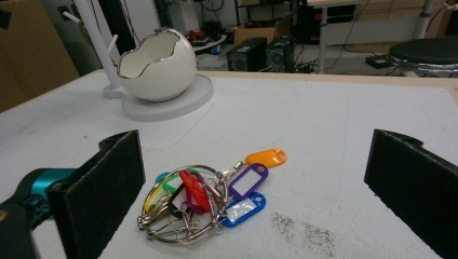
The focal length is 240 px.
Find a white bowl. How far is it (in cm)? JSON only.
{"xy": [157, 67], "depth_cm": 34.4}
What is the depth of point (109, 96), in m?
0.490
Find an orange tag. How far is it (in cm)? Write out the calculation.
Location: (271, 158)
Edges: (248, 163), (286, 154)
Apparent size = √((286 − 248)² + (163 − 154)²) = 39 px
Actual size ≈ 4.5 cm
Depth = focal length × actual size ÷ apparent size = 240 × 4.5 ÷ 39 = 27.7 cm
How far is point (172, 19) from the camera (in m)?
2.829
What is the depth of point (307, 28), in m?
2.669
